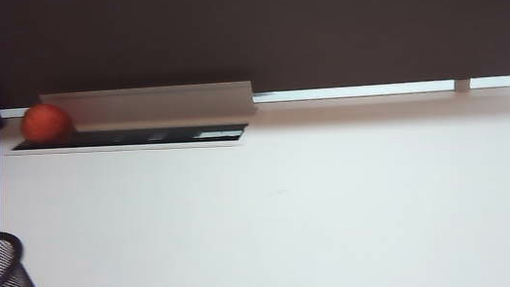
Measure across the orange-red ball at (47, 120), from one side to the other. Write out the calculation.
Real size ≈ 6.2 cm
Edges: (47, 104), (47, 143)
Size in pixels = 143 - 104 = 39 px
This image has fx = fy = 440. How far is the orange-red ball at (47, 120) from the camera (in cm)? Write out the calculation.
Distance = focal length × real size / size in pixels = 440 × 6.2 / 39 = 69.9 cm
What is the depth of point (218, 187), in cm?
51.5
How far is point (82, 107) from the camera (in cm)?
73.5
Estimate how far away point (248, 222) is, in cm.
44.6
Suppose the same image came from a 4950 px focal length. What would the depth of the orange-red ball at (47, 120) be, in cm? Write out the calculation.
Distance = focal length × real size / size in pixels = 4950 × 6.2 / 39 = 786.9 cm
